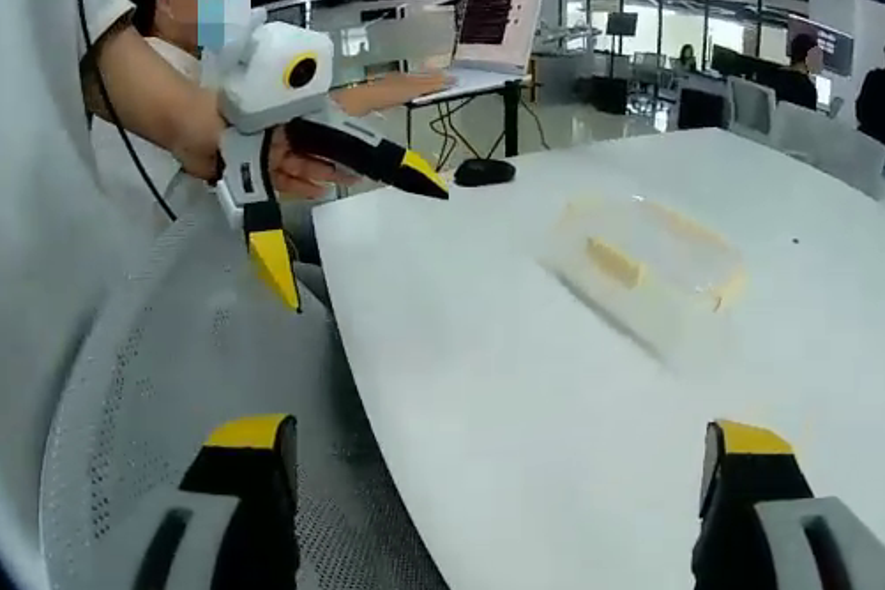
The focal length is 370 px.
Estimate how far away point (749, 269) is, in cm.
37.8
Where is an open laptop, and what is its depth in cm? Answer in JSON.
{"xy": [500, 22], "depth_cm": 74.9}
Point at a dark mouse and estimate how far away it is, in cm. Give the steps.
Location: (488, 170)
Endpoints: (454, 172), (514, 172)
Apparent size = 514 - 454 = 60 px
Physical size ≈ 9.9 cm
Distance = focal length * physical size / apparent size = 370 * 9.9 / 60 = 61.0 cm
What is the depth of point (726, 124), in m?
3.213
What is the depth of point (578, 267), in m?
0.401
